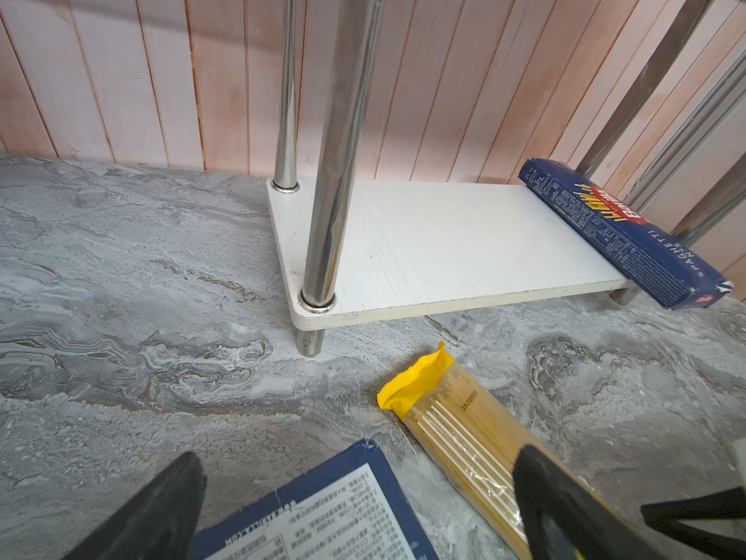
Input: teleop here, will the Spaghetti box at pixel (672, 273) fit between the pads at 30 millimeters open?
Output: no
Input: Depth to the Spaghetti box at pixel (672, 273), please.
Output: about 339 millimeters
